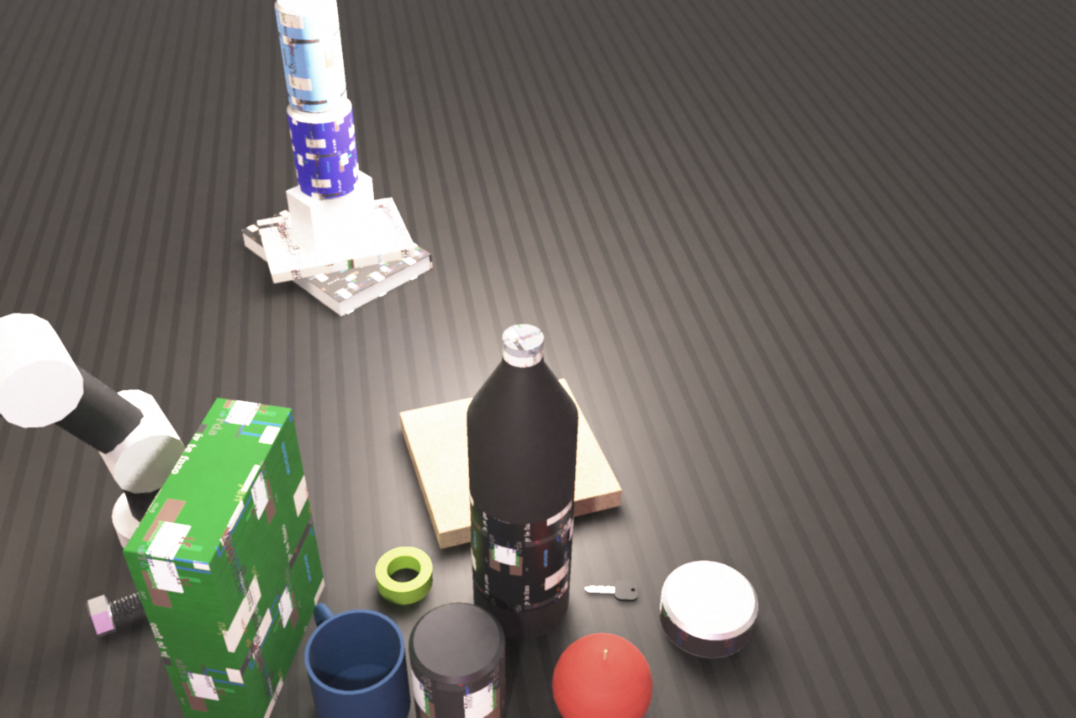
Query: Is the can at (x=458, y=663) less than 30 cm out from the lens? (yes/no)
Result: no
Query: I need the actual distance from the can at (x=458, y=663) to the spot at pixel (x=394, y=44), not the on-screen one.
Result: 136.0 cm
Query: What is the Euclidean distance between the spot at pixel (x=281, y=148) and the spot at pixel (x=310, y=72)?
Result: 43.8 cm
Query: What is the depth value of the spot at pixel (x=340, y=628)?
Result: 87.4 cm
